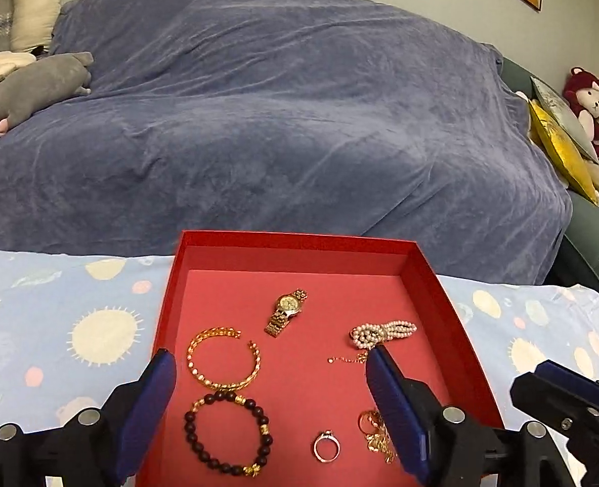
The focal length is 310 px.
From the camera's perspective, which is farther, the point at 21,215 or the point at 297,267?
the point at 21,215

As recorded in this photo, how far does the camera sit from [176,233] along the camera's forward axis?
0.72 metres

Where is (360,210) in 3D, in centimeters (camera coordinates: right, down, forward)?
(14.8, -8.0, 74.5)

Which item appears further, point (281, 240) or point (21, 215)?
point (21, 215)

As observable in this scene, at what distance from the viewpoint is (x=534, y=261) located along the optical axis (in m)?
0.87

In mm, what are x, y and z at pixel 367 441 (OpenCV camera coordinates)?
(54, 144, 195)

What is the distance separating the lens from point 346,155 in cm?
70.6

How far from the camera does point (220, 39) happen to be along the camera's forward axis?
87.6 cm

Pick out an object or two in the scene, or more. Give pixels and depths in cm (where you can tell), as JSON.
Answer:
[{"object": "gold bangle", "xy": [223, 358]}, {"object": "blue-covered sofa", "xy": [261, 125], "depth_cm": 69.8}, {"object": "pearl bracelet", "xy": [382, 330]}, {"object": "red tray", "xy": [170, 287], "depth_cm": 22.6}, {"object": "gold watch", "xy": [286, 310], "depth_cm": 26.9}, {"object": "silver ring", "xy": [327, 447]}]

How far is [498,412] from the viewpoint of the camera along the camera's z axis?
0.17 metres

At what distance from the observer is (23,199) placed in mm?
598

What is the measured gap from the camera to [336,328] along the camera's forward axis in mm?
277

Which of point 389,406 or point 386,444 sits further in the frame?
point 386,444

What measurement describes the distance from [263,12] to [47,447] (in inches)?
48.04

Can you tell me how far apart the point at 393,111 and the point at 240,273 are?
0.88 meters

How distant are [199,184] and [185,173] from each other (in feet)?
0.14

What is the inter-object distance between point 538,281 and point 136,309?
1.22m

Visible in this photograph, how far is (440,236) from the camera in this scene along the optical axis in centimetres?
79.4
